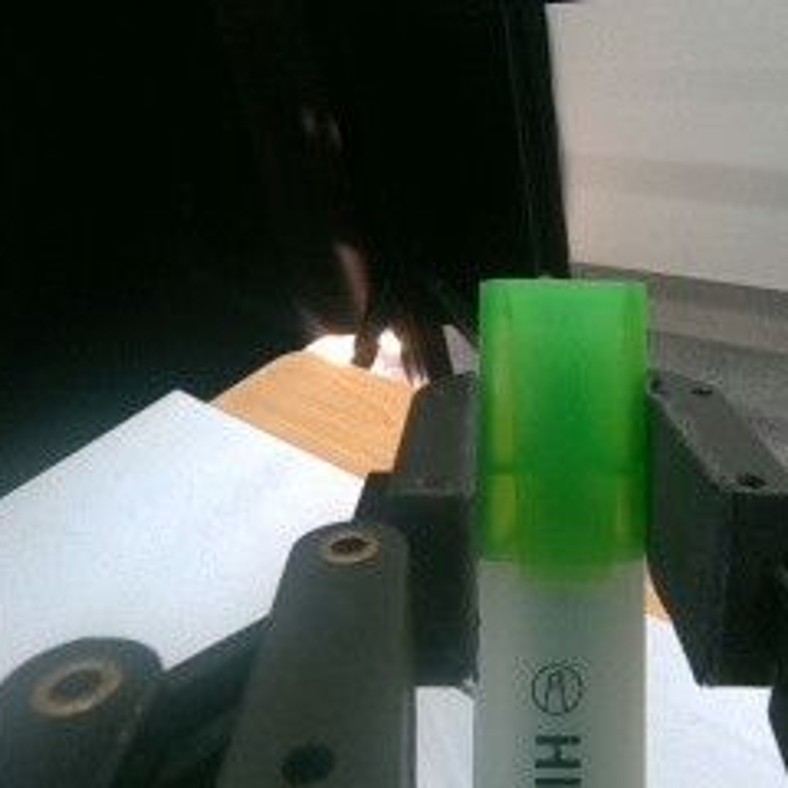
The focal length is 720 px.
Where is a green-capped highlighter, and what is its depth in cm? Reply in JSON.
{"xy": [563, 441], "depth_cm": 9.4}
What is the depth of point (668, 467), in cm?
8.8
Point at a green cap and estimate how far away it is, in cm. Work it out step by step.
Pixel: (563, 339)
Edges: (561, 280), (561, 576)
Size in the image = 576 − 280 = 296 px
True size ≈ 3.9 cm
Depth = focal length × true size ÷ size in the image = 720 × 3.9 ÷ 296 = 9.5 cm
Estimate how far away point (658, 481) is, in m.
0.091
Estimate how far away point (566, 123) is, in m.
1.654
